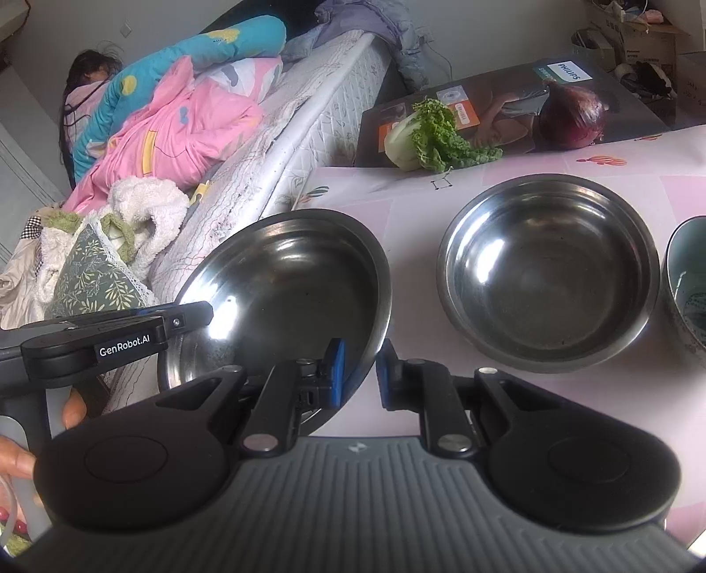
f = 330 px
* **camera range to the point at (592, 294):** 207mm.
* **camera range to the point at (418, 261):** 314mm.
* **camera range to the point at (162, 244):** 501mm.
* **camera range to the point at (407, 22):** 1062mm.
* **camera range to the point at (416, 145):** 424mm.
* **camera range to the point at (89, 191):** 626mm.
